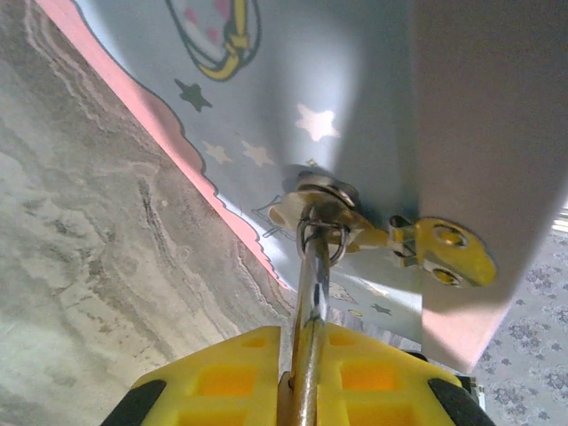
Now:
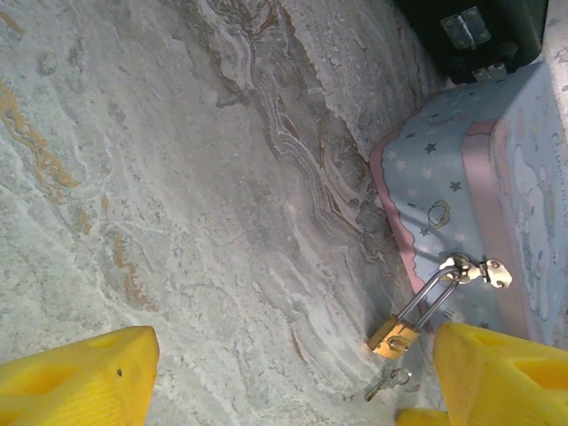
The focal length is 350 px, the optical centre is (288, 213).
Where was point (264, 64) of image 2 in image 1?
out of view
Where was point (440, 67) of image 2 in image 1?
out of view
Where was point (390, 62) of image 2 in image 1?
out of view
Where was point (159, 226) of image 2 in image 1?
out of view
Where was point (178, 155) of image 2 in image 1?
out of view
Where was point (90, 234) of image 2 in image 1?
out of view
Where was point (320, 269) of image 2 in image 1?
[44, 218]
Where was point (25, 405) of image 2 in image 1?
on the gripper
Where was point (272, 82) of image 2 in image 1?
out of view
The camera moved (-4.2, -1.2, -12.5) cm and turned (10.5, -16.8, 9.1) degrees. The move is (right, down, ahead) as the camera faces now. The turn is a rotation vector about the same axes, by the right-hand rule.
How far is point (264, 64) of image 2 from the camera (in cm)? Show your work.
In image 1: out of view, so can't triangulate
Depth ≈ 16.9 cm
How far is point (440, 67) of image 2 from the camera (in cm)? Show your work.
In image 1: out of view, so can't triangulate
Depth ≈ 28.0 cm
